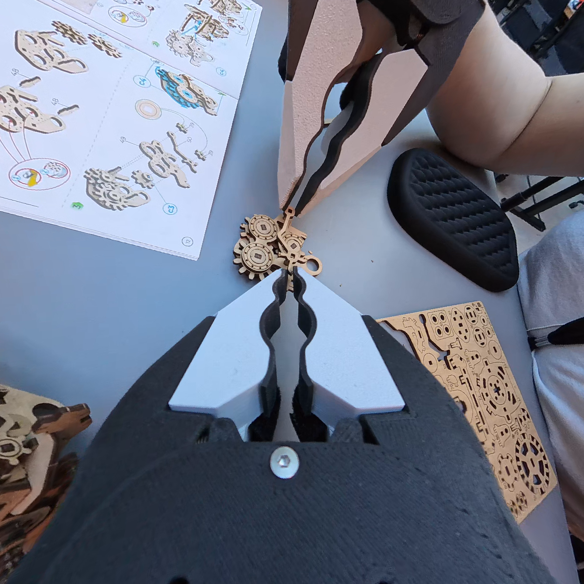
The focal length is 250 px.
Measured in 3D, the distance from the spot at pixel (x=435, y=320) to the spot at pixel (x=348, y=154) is 6 in.
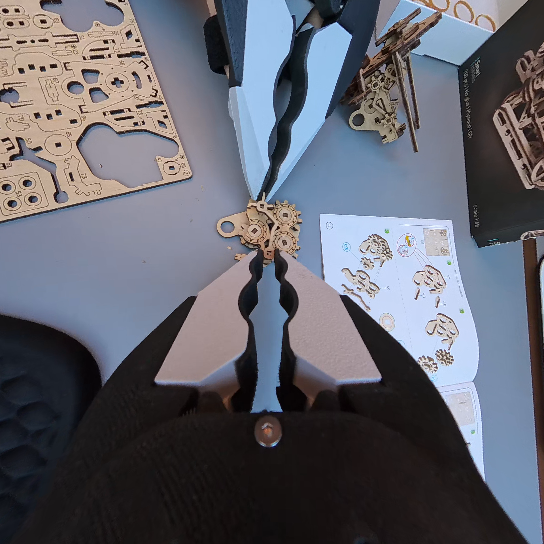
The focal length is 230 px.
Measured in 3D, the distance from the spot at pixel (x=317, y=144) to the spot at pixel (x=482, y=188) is 7 in.
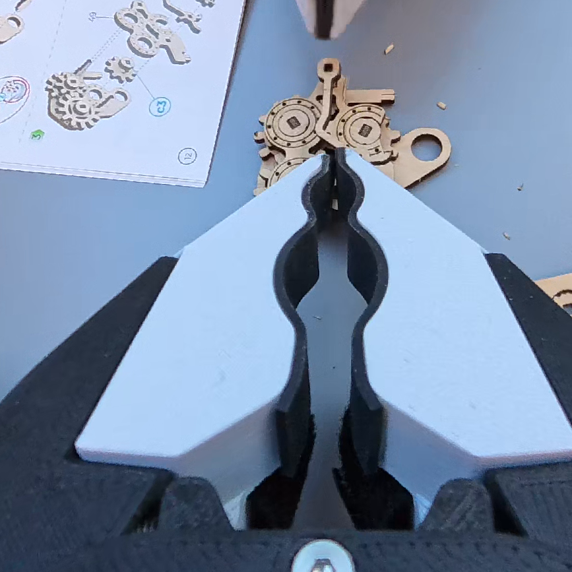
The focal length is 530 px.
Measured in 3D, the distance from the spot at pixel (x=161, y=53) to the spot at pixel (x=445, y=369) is 7 in.
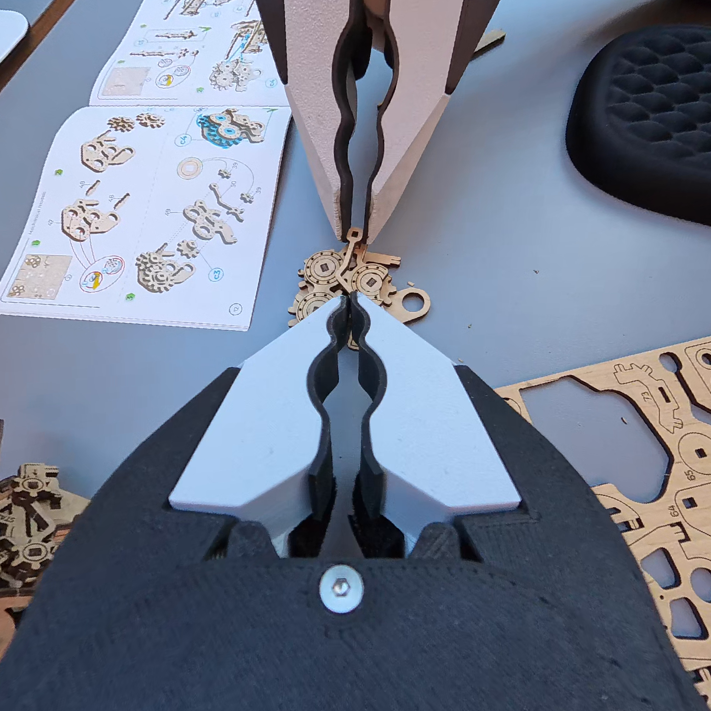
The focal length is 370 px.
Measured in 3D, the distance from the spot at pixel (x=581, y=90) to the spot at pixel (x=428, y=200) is 4 in.
